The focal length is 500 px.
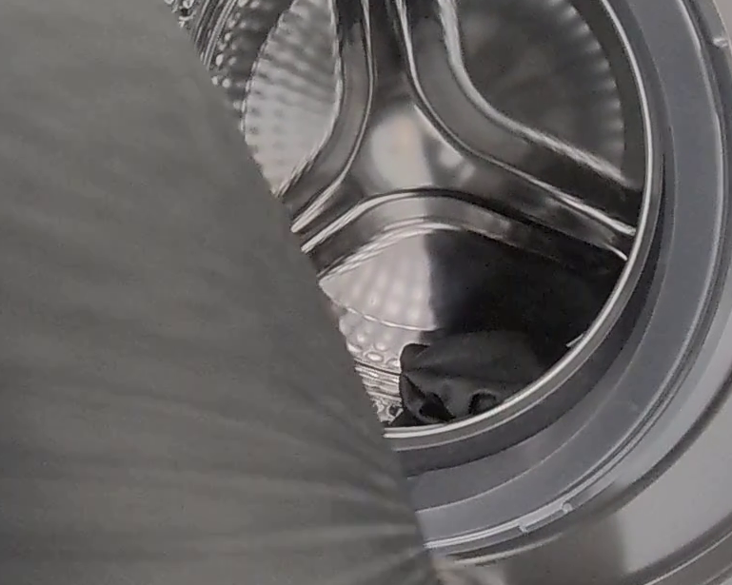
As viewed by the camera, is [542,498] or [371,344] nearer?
[542,498]

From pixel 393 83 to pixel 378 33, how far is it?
4.7 centimetres

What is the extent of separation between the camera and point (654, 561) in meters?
0.173

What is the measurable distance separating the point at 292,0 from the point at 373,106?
0.479 feet

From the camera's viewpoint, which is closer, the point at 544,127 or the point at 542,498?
the point at 542,498

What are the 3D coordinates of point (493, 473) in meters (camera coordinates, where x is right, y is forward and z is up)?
(0.056, 0.204, -0.075)

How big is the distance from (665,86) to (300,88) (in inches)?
15.46

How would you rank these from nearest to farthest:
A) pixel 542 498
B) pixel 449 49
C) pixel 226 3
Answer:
pixel 542 498 → pixel 449 49 → pixel 226 3

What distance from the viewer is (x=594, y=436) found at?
16.6 cm

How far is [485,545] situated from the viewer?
0.195 m

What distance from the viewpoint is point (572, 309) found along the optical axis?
458 millimetres

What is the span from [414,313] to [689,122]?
0.380 meters

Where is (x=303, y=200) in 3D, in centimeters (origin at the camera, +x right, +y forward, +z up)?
(-6.1, 48.7, 9.2)

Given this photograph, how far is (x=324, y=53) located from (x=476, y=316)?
0.288m

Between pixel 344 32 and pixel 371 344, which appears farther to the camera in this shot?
pixel 371 344

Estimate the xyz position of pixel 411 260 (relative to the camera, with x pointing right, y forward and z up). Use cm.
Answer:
(4.4, 48.0, 3.1)

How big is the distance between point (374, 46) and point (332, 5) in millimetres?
65

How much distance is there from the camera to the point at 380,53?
411 mm

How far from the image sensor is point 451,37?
393 millimetres

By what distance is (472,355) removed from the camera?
1.054ft

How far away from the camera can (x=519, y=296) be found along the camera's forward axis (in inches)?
18.41

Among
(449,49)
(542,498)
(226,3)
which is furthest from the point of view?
(226,3)

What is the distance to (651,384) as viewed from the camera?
0.504 feet
